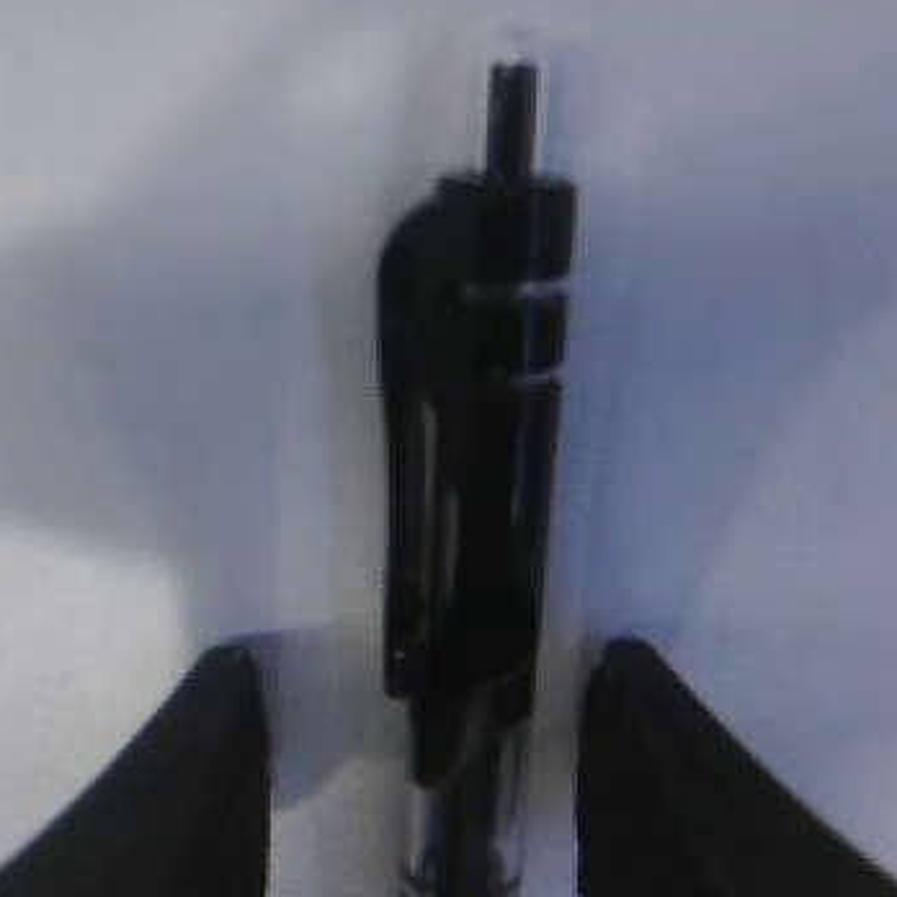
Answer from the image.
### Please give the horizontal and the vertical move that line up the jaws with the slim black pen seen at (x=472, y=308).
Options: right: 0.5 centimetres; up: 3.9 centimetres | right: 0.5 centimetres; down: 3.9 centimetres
right: 0.5 centimetres; up: 3.9 centimetres

